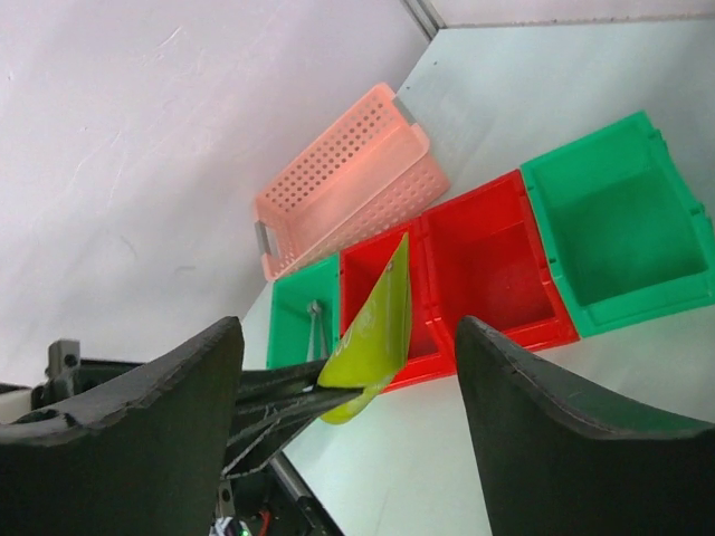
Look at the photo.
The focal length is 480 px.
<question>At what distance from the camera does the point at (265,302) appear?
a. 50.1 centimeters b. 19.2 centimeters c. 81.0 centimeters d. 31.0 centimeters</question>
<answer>c. 81.0 centimeters</answer>
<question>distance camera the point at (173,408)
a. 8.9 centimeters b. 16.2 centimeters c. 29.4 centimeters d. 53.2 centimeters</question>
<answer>a. 8.9 centimeters</answer>
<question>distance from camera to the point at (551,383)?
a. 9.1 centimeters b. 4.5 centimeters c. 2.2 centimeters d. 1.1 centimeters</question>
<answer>a. 9.1 centimeters</answer>
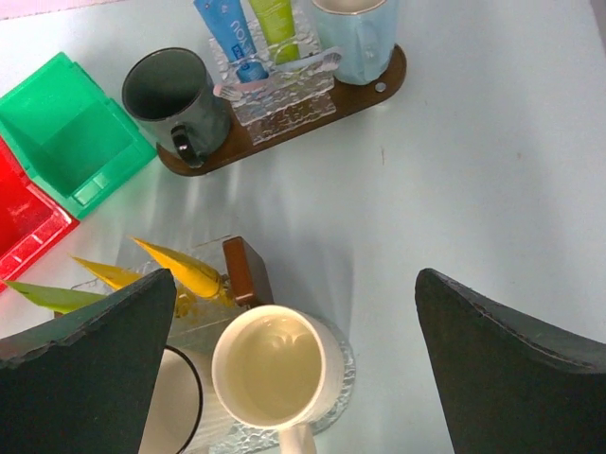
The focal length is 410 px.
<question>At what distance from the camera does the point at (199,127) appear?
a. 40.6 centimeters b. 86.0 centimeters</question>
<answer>a. 40.6 centimeters</answer>
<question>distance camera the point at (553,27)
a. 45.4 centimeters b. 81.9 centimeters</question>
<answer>a. 45.4 centimeters</answer>
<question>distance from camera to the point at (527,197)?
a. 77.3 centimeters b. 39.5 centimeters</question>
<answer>b. 39.5 centimeters</answer>
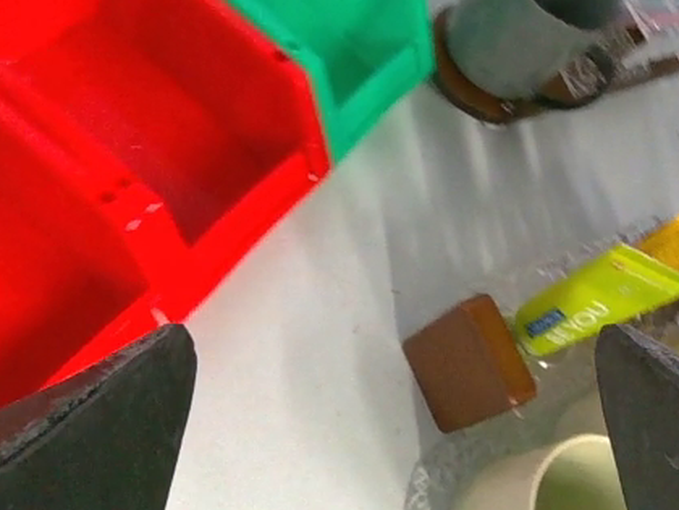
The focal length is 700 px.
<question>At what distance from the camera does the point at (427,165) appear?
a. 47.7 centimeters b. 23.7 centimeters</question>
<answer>a. 47.7 centimeters</answer>
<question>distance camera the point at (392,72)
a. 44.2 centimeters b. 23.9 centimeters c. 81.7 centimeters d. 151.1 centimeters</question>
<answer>a. 44.2 centimeters</answer>
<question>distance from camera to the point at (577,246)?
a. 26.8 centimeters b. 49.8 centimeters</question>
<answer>b. 49.8 centimeters</answer>
